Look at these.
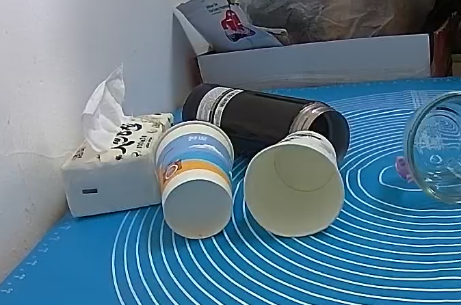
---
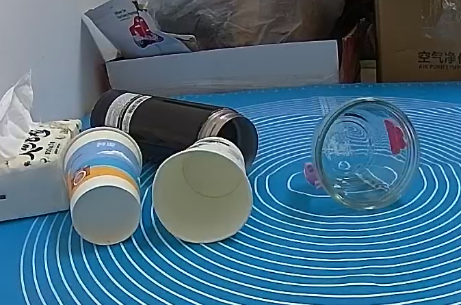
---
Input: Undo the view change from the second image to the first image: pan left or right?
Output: Right
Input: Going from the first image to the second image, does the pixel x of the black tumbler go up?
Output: No
